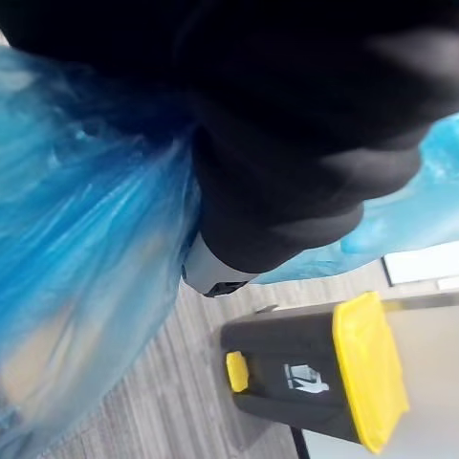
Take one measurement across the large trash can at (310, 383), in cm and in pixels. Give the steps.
Physical size ≈ 51.6 cm
Opposite edges: (233, 398), (400, 367)
Size in pixels = sqrt((400 - 233)^2 + (398 - 367)^2) = 170 px
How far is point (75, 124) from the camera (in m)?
0.093
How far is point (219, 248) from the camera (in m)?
0.101
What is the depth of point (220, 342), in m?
0.941
